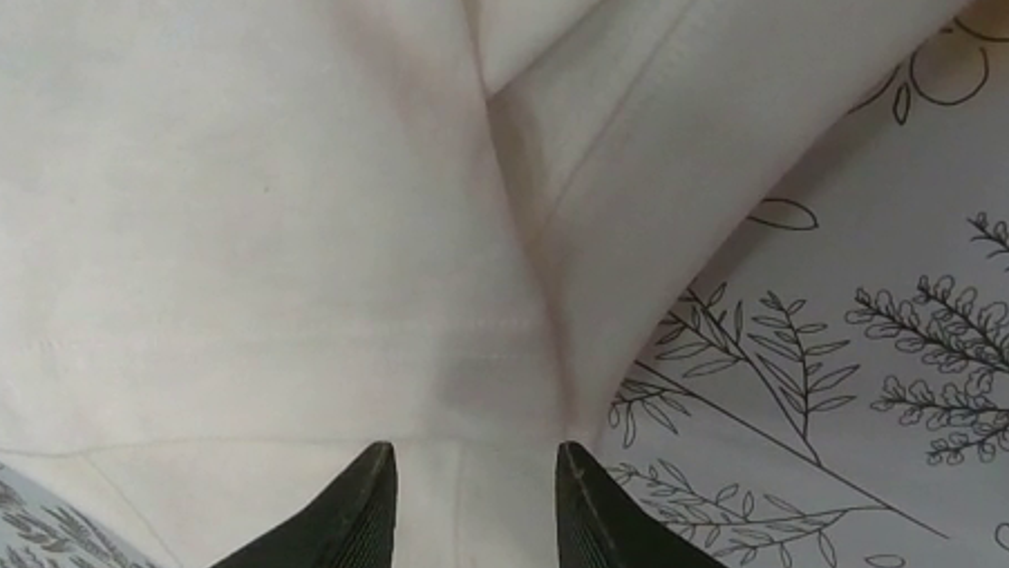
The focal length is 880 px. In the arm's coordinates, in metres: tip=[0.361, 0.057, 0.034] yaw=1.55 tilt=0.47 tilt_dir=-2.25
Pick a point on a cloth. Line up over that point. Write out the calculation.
Cloth: at (191, 220)
Going straight down, the gripper lands at: (517, 390)
Gap right in the image ≈ -0.058 m
Gap up in the image ≈ 0.032 m
Image right, in the arm's axes = (cos(yaw), sin(yaw)) = (cos(1.55), sin(1.55)) = (0.021, 1.000)
Image up, in the arm's axes = (-sin(yaw), cos(yaw)) = (-1.000, 0.021)
Move = gap right × image right + gap up × image up = -0.058 × (0.021, 1.000) + 0.032 × (-1.000, 0.021) = (-0.033, -0.057) m
New position = tip + move = (0.361, 0.057) + (-0.033, -0.057) = (0.328, 0.000) m
Distance to move = √((-0.033)² + (-0.057)²) = 0.066 m
Already lined up (within 0.02 m)? 0.066 ≥ 0.02, so no
